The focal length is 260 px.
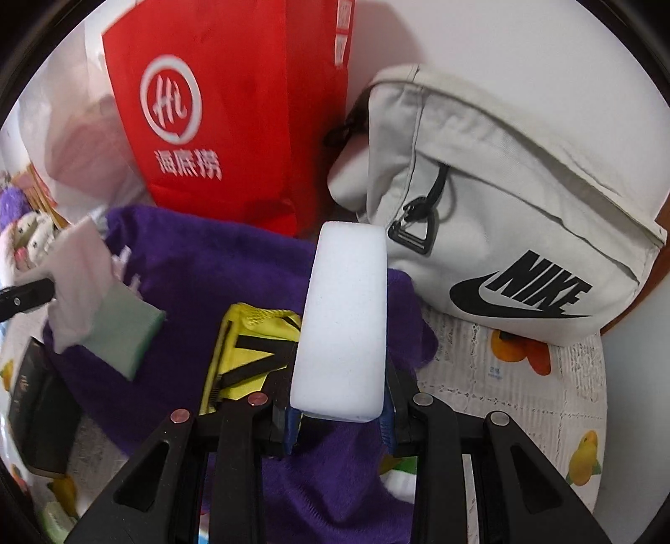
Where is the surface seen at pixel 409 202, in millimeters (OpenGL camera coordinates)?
(48, 57, -168)

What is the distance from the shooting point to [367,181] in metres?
0.189

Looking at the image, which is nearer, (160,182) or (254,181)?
(254,181)

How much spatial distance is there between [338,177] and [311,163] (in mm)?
26

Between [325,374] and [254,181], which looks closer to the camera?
[325,374]

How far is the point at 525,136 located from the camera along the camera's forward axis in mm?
108

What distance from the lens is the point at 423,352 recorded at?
0.188m

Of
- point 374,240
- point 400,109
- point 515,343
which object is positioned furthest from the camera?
point 515,343

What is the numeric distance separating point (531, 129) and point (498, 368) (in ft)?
0.633

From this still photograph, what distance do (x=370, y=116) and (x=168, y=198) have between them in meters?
0.238

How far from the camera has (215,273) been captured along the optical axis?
0.728ft

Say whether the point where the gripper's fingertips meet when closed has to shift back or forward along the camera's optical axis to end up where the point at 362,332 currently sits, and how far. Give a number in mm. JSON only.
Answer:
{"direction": "back", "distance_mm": 44}

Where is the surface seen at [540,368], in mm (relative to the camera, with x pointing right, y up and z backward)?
(197, -83, -189)

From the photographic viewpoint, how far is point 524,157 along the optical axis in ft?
0.381

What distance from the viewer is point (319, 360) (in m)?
0.081

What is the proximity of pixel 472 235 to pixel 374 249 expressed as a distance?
0.089 m

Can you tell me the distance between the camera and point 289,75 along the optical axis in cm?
11.8

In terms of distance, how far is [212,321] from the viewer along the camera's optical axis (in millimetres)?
197

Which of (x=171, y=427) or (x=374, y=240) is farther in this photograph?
(x=374, y=240)

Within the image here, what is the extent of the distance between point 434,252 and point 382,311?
0.327 feet

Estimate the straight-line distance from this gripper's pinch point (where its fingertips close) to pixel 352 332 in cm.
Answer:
4.8

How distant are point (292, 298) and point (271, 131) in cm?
13.2

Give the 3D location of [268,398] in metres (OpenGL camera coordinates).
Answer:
(-0.024, -0.038, -0.079)

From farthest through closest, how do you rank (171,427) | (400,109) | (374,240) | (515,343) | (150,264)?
(150,264)
(515,343)
(400,109)
(374,240)
(171,427)

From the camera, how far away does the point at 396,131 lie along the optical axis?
0.146 meters

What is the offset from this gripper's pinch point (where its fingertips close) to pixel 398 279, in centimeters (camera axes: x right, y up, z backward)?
(4.2, 4.0, -6.0)

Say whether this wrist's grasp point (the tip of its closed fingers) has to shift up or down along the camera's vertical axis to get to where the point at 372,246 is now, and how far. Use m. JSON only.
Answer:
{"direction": "up", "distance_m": 0.052}
